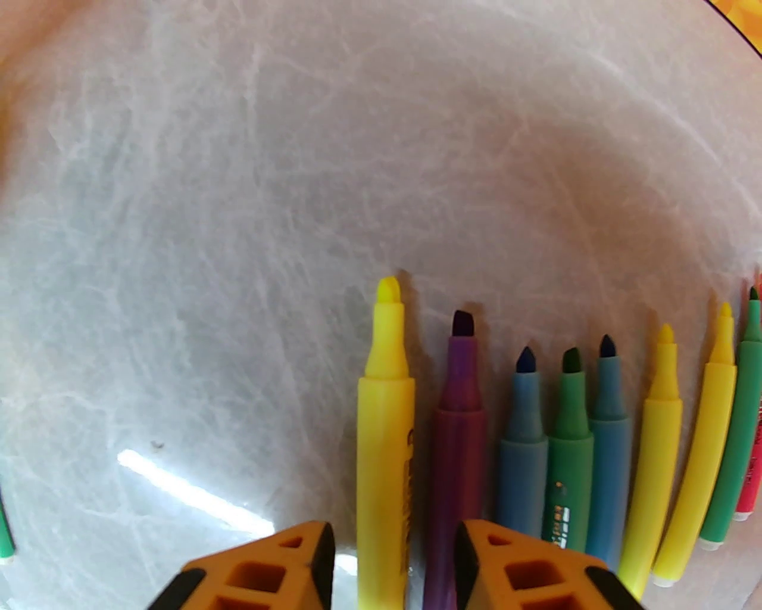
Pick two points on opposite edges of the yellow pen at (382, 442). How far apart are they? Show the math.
Real size: about 1.5 cm
Opposite edges: (357, 442), (413, 444)
Apparent size = sqrt((413 - 357)^2 + (444 - 442)^2) = 56 px
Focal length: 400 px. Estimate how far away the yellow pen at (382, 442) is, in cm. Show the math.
Distance from the camera = focal length * real size / apparent size = 400 * 1.5 / 56 = 10.7 cm
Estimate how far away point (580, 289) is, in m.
0.117
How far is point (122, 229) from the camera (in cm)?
10.6
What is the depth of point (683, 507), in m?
0.110
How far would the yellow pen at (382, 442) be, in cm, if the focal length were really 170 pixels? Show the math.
Distance from the camera = focal length * real size / apparent size = 170 * 1.5 / 56 = 4.6 cm
